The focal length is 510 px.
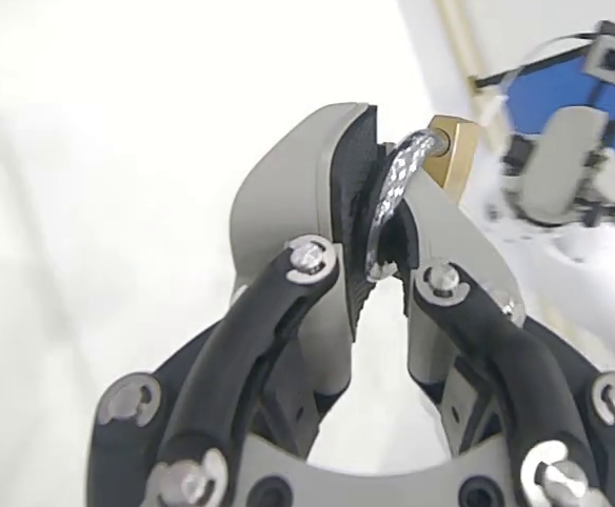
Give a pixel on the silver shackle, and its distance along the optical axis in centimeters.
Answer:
(400, 169), 11.5 centimeters

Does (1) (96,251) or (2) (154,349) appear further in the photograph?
(2) (154,349)

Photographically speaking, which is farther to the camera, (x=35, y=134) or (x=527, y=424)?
(x=35, y=134)

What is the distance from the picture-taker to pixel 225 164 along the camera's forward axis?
0.346 metres

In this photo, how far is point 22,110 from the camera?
0.808ft

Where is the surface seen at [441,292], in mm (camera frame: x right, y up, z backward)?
(24, -7, -93)

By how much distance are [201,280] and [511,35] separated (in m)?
2.950

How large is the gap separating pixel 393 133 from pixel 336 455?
33.1 cm

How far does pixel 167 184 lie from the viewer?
0.309m

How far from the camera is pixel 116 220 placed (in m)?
0.282

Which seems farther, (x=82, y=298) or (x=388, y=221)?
(x=82, y=298)

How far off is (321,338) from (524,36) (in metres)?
3.091

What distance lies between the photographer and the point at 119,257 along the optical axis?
0.927 feet

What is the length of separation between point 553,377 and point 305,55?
413 mm

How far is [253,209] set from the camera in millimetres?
108

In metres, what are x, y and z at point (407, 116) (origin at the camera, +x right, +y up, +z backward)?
(0.122, 0.168, -0.601)

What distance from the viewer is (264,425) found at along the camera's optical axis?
87 millimetres

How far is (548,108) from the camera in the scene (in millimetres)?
2764
